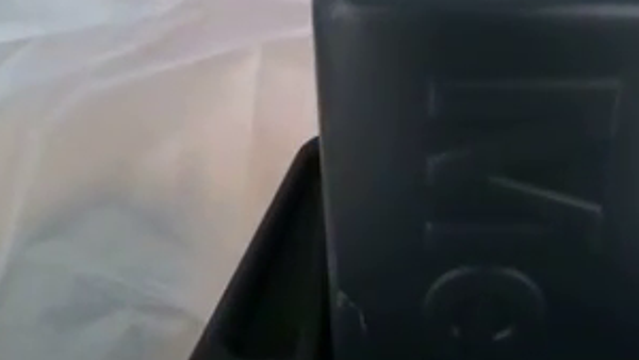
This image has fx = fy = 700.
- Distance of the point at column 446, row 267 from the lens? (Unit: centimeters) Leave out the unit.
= 6.6
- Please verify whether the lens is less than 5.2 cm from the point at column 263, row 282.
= No
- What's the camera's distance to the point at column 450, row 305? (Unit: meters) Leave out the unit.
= 0.068
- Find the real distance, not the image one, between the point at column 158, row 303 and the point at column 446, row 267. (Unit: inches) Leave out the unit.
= 3.8
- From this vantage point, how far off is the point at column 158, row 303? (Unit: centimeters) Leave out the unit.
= 14.8
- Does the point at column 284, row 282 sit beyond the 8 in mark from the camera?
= No
